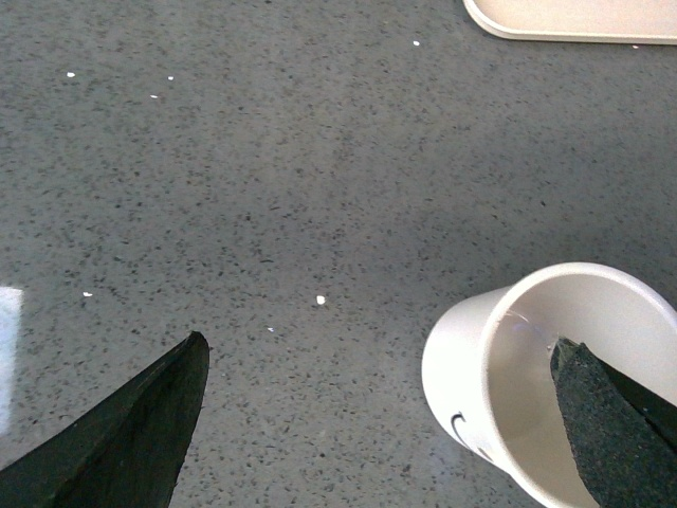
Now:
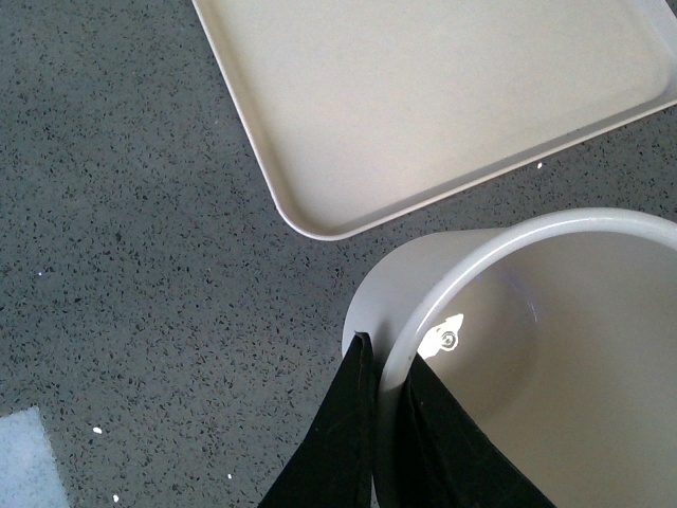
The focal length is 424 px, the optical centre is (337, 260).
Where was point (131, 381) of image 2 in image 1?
[293, 75]
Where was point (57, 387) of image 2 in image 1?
[229, 56]
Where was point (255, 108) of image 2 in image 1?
out of view
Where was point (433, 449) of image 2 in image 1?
on the gripper
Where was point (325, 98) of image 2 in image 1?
out of view
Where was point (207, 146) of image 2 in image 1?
out of view
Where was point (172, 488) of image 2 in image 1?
[300, 168]
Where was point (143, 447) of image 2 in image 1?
[286, 127]
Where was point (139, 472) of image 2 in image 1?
[275, 145]
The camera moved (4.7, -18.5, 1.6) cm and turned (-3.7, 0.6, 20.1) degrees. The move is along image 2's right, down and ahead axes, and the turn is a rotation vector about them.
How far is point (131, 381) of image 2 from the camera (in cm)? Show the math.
Same point in image 1: (293, 75)
Lens distortion: small
Without the rotation = (293, 75) rotated by (3.7, -0.6, -20.1) degrees = (220, 70)
Disparity in y = 70 − 381 = -311 px
Pixels from centre = 70 − 260 = -190 px
Depth = (focal length × move down − pixels from centre × move ahead) ÷ disparity = (424 × (-18.5) − (-190) × 1.6) ÷ (-311) = (-7844 − (-304)) ÷ (-311) = -7540 ÷ (-311) = 24.2 cm
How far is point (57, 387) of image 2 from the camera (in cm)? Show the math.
Same point in image 1: (229, 56)
Lens distortion: small
Without the rotation = (229, 56) rotated by (3.7, -0.6, -20.1) degrees = (150, 74)
Disparity in y = 74 − 387 = -313 px
Pixels from centre = 74 − 260 = -186 px
Depth = (focal length × move down − pixels from centre × move ahead) ÷ disparity = (424 × (-18.5) − (-186) × 1.6) ÷ (-313) = (-7844 − (-297.6)) ÷ (-313) = -7546.4 ÷ (-313) = 24.1 cm
